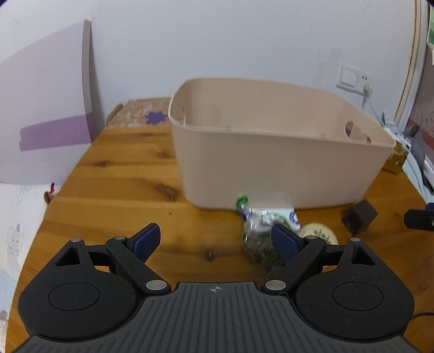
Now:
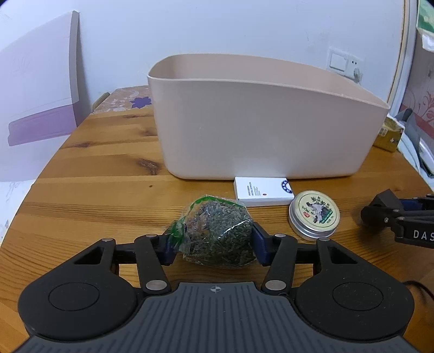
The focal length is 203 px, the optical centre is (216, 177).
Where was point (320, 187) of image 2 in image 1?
[324, 218]
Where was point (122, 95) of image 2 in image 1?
[136, 108]
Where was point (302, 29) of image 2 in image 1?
[314, 45]
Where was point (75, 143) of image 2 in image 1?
[92, 161]
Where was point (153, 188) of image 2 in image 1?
[173, 216]
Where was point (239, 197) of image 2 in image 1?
[251, 226]
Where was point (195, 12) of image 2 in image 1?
[209, 26]
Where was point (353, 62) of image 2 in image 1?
[363, 77]
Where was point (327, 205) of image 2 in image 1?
[327, 238]
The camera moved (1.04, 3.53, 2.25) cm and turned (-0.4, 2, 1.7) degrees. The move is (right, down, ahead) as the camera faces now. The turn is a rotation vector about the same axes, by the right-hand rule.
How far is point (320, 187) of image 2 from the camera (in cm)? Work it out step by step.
In image 1: (324, 218)
Lens distortion: too large to triangulate
Estimated depth: about 23.3 cm
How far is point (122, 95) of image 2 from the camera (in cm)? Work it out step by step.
In image 1: (136, 108)
Lens distortion: too large to triangulate
Estimated depth: about 47.9 cm
